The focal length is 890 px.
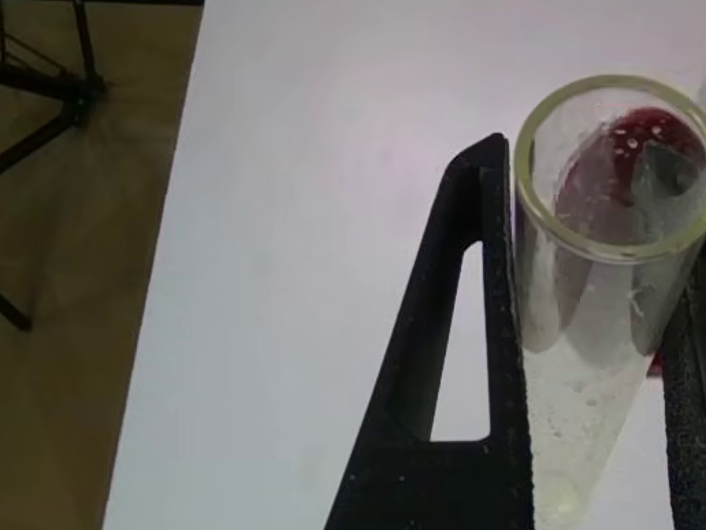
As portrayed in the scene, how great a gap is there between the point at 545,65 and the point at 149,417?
0.269 meters

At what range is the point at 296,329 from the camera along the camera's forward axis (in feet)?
1.438

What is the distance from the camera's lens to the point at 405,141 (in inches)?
16.31

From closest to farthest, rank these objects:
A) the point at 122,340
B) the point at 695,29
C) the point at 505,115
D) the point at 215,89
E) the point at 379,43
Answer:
the point at 695,29, the point at 505,115, the point at 379,43, the point at 215,89, the point at 122,340

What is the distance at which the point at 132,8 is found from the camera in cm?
163.9

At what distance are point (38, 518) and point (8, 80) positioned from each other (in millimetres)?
737

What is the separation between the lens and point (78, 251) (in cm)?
165.1

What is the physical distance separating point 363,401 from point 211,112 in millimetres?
173

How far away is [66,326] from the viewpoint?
64.95 inches

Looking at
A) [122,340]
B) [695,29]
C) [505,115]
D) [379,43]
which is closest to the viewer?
[695,29]

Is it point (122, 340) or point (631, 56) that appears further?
point (122, 340)

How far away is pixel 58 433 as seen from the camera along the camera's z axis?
1636 mm

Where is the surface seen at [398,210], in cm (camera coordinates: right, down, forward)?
(2.3, -2.6, 41.3)

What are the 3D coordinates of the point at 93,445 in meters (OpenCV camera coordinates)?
(-0.420, 0.297, 1.591)

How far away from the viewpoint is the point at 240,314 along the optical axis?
457 mm

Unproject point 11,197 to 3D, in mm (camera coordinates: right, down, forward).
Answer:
(-620, -129, 1759)

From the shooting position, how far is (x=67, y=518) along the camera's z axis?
1605 mm

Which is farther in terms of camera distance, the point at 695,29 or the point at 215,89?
the point at 215,89

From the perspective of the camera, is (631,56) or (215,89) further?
(215,89)

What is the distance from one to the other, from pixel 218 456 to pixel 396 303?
122mm

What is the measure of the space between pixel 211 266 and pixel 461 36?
173mm

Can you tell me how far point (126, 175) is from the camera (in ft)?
5.281

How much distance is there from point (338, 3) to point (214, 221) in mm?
128
